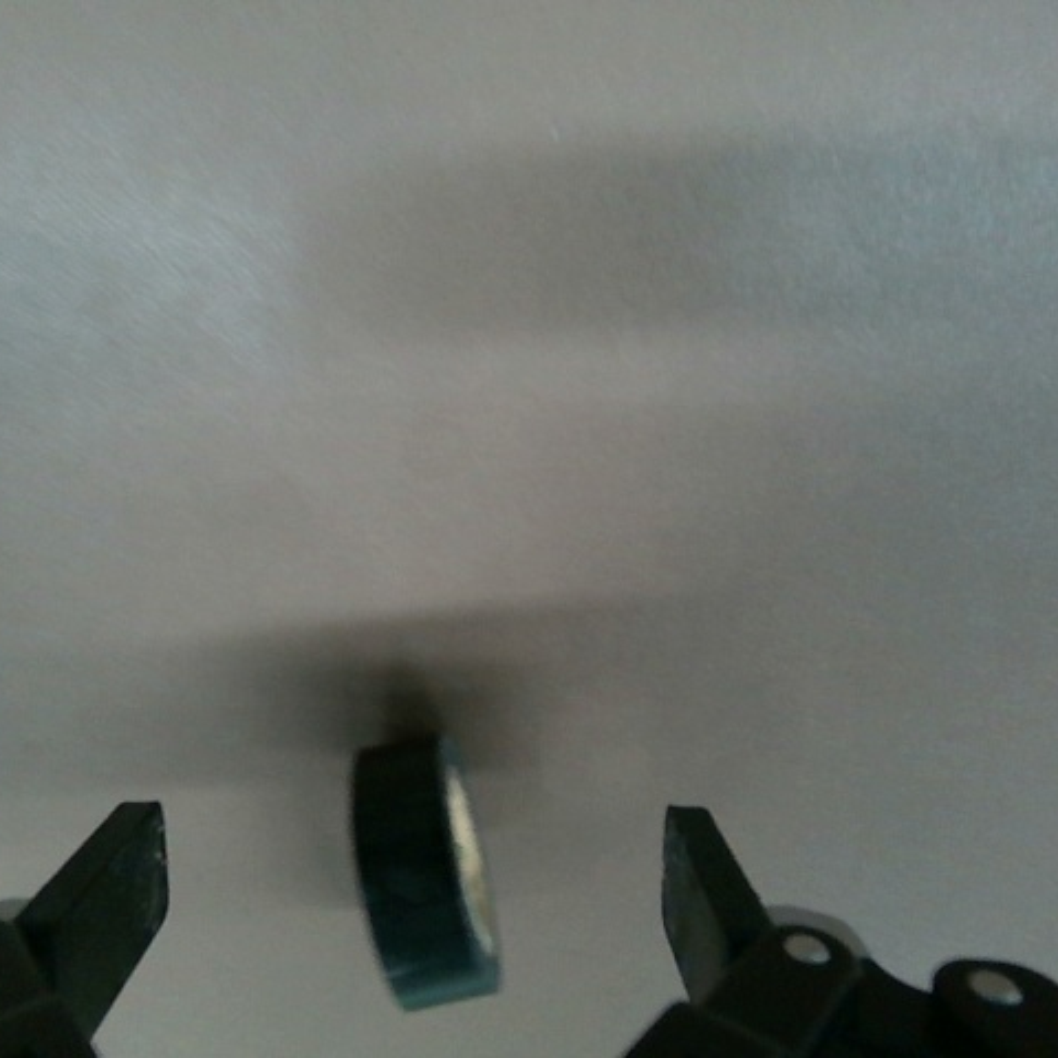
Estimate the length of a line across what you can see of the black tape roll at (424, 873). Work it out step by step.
True size ≈ 5.0 cm
Opposite edges: (391, 742), (451, 1002)
Size in pixels = sqrt((451 - 391)^2 + (1002 - 742)^2) = 267 px
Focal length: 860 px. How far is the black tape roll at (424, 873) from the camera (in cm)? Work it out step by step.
Depth = focal length * true size / size in pixels = 860 * 5.0 / 267 = 16.1 cm
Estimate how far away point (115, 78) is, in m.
0.145
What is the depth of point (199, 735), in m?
0.185
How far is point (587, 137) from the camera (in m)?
0.150
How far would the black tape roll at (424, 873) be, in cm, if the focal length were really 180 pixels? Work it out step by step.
Depth = focal length * true size / size in pixels = 180 * 5.0 / 267 = 3.4 cm
